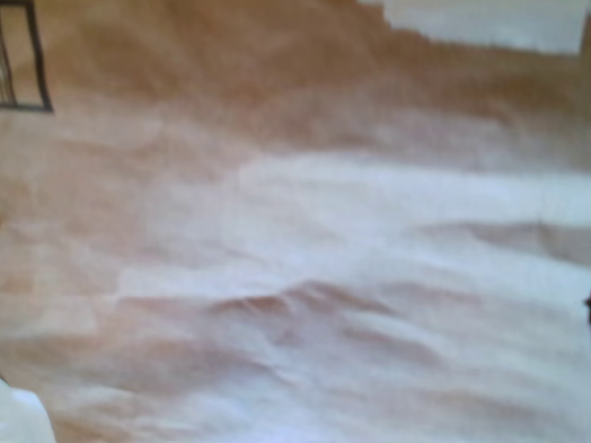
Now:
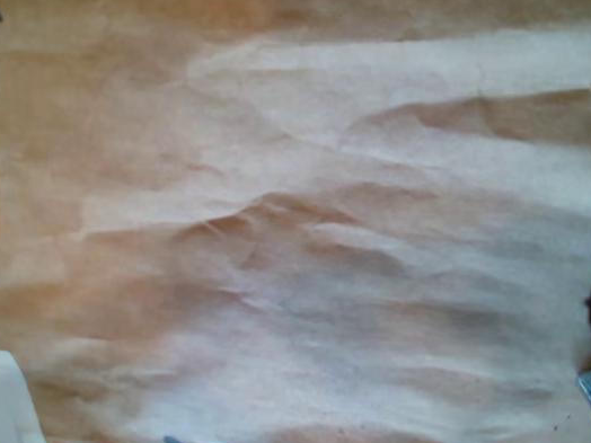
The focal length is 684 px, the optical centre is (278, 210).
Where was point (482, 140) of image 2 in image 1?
[536, 260]
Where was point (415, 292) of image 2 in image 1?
[451, 383]
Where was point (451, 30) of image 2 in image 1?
[517, 166]
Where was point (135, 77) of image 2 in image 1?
[186, 174]
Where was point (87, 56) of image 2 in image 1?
[138, 152]
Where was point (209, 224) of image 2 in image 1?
[246, 301]
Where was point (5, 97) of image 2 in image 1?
[50, 177]
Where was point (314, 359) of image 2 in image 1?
[342, 431]
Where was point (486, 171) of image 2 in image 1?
[537, 286]
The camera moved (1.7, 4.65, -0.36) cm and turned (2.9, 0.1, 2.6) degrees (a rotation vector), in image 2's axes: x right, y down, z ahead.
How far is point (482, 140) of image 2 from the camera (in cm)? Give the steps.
Same point in image 1: (536, 260)
Lens distortion: small
Corrected for the turn = (536, 260) rotated by (-2.9, -0.1, -2.6) degrees = (539, 283)
Parallax in y = 283 - 140 = 143 px
Pixels from centre = 283 - 210 = 73 px
Depth = (focal length * move down - pixels from centre * move ahead) / parallax = (684 * 4.65 - 73 * (-0.36)) / 143 = (3180.6 - (-26.28)) / 143 = 3206.88 / 143 = 22.4 cm
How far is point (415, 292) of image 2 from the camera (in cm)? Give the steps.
Same point in image 1: (451, 383)
Lens distortion: small
Corrected for the turn = (451, 383) rotated by (-2.9, -0.1, -2.6) degrees = (461, 412)
Parallax in y = 412 - 292 = 120 px
Pixels from centre = 412 - 210 = 202 px
Depth = (focal length * move down - pixels from centre * move ahead) / parallax = (684 * 4.65 - 202 * (-0.36)) / 120 = (3180.6 - (-72.72)) / 120 = 3253.32 / 120 = 27.1 cm
